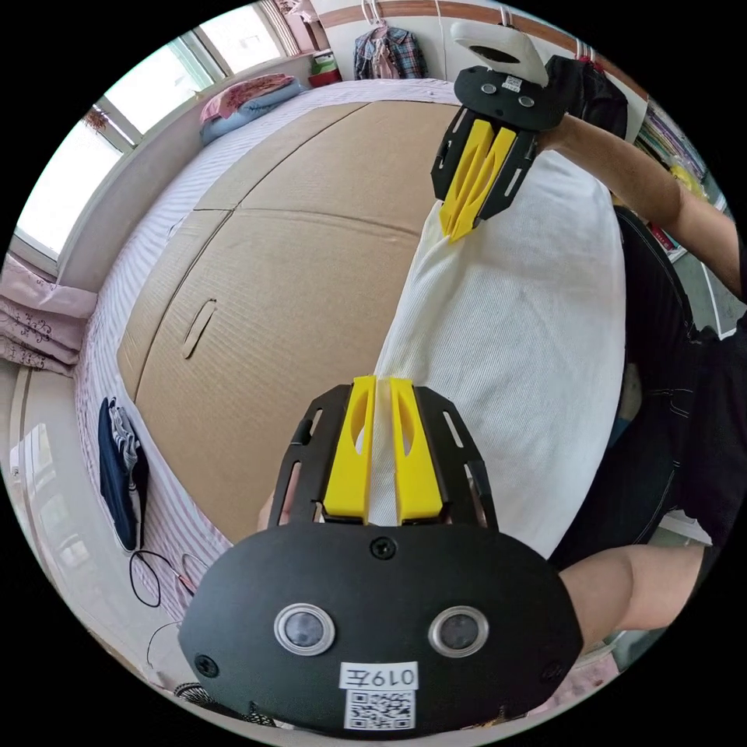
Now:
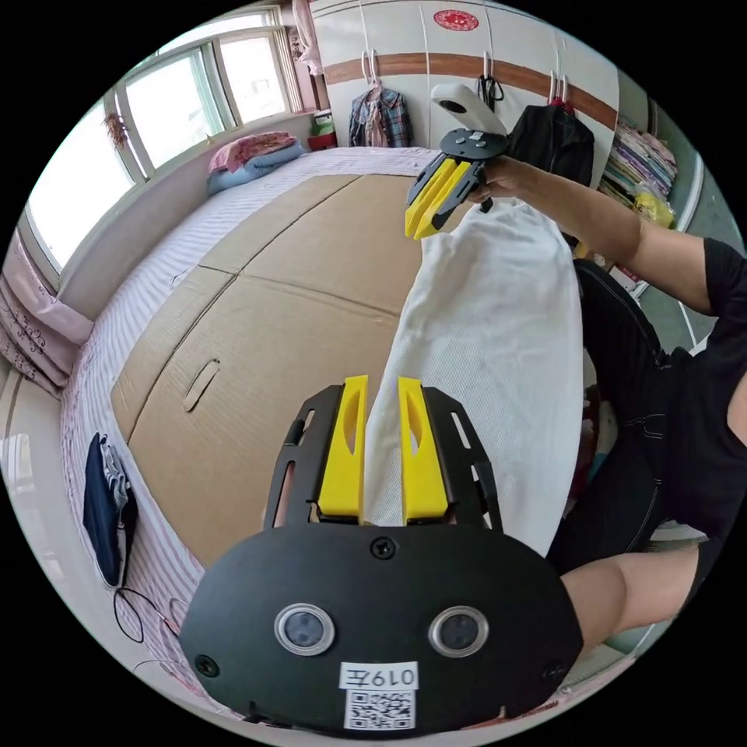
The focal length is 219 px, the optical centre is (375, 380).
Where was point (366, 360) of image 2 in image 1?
[377, 285]
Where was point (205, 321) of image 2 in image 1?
[201, 263]
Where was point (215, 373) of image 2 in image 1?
[211, 313]
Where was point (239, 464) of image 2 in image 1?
[238, 408]
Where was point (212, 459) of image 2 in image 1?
[212, 405]
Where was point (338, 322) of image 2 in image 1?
[345, 243]
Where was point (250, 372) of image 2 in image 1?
[247, 307]
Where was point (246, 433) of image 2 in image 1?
[244, 374]
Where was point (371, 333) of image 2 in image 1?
[383, 253]
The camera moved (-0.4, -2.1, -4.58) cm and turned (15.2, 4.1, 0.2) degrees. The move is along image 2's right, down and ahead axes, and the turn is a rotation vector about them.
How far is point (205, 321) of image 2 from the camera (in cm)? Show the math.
Match in image 1: (201, 263)
Lens distortion: too large to triangulate
Estimated depth ~ 44.6 cm
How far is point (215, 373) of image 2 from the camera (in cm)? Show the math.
Match in image 1: (211, 313)
Lens distortion: too large to triangulate
Estimated depth ~ 37.7 cm
